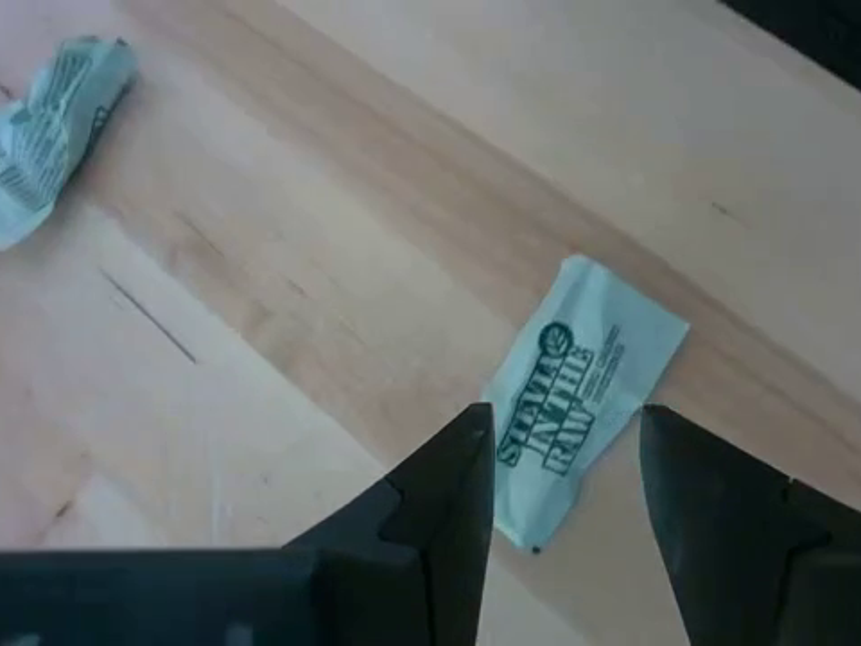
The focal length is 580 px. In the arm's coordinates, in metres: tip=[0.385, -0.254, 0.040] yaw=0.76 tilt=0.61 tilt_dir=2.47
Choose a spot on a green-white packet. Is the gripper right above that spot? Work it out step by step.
Green-white packet: at (601, 338)
Going straight down, the gripper lands at: (570, 437)
Offset right in the picture: about 0.008 m
Offset up in the picture: about 0.021 m
Picture right, in the arm's axes = (cos(yaw), sin(yaw)) = (cos(0.76), sin(0.76)) = (0.725, 0.689)
Picture up, in the arm's axes = (-sin(yaw), cos(yaw)) = (-0.689, 0.725)
Move = offset right * picture right + offset up * picture up = 0.008 * (0.725, 0.689) + 0.021 * (-0.689, 0.725) = (-0.009, 0.021) m
Target = tip + move = (0.385, -0.254) + (-0.009, 0.021) = (0.376, -0.233) m
Length of the move = sqrt((-0.009)^2 + 0.021^2) = 0.023 m
Lined up (within 0.02 m)? 0.023 >= 0.02, so no
